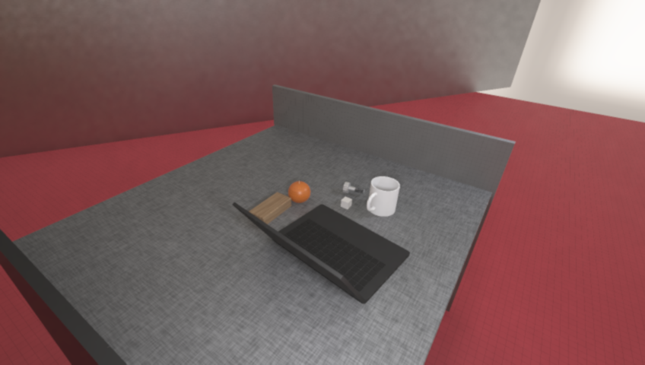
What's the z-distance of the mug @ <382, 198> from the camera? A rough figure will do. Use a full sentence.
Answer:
The photo places the mug @ <382, 198> at a depth of 942 millimeters.
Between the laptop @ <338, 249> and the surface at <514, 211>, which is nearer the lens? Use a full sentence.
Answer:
Looking at the surface at <514, 211> and the laptop @ <338, 249>, the camera sits closer to the laptop @ <338, 249>.
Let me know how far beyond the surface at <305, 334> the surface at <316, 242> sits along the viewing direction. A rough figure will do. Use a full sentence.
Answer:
The depth of the surface at <316, 242> minus the depth of the surface at <305, 334> comes out to 209 millimeters.
